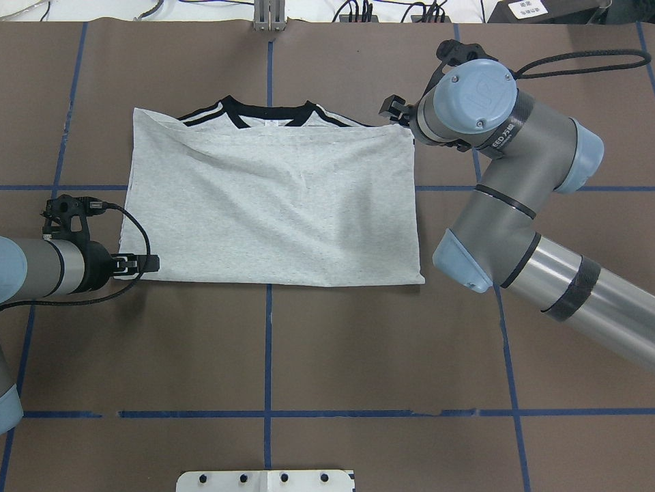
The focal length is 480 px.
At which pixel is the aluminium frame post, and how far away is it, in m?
(268, 15), 0.991 m
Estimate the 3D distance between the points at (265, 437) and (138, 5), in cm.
105.9
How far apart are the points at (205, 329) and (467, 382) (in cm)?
44.1
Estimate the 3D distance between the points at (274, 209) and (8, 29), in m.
0.713
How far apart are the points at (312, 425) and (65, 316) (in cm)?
45.0
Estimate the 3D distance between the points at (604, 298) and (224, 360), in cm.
53.6
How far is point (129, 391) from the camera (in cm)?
76.6
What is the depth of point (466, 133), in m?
0.545
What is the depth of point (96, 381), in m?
0.769
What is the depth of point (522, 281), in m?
0.538
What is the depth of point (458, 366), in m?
0.788
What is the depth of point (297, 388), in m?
0.771
